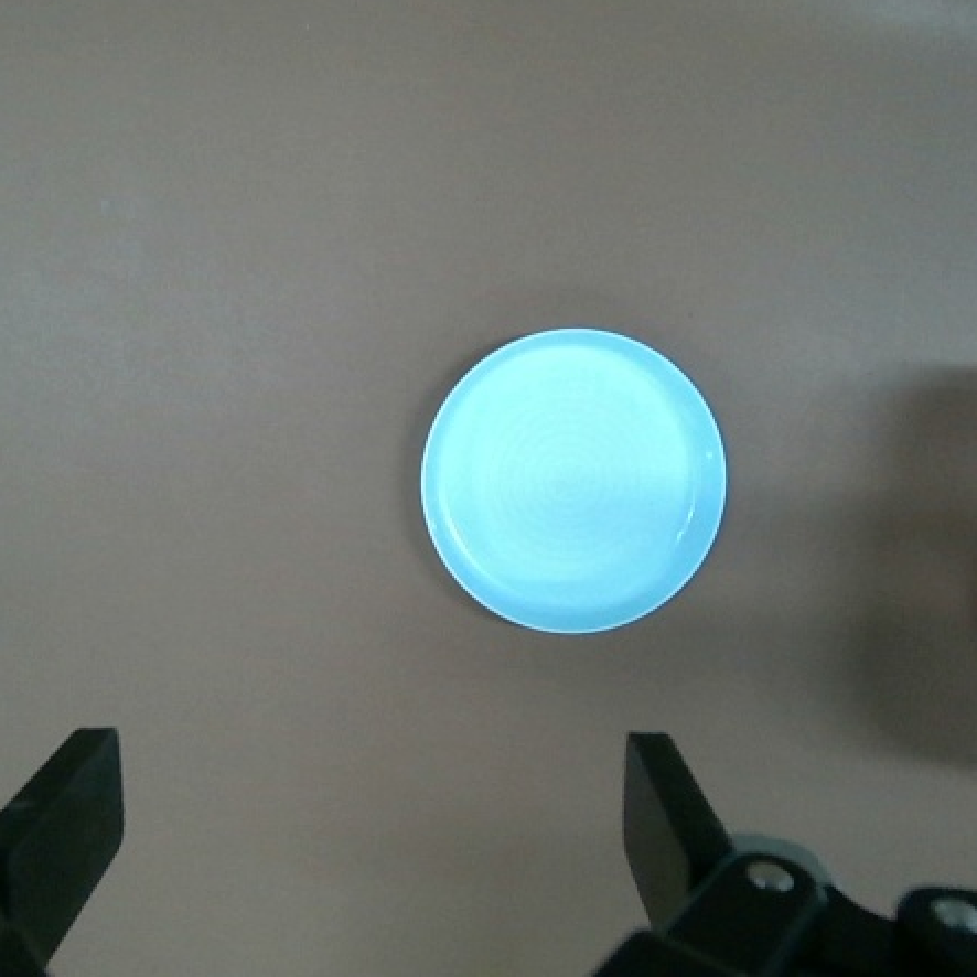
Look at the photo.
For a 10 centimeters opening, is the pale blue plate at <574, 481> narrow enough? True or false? False.
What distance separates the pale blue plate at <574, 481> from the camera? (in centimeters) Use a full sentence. Seen from the camera, the pale blue plate at <574, 481> lies at a depth of 53.4 centimeters.
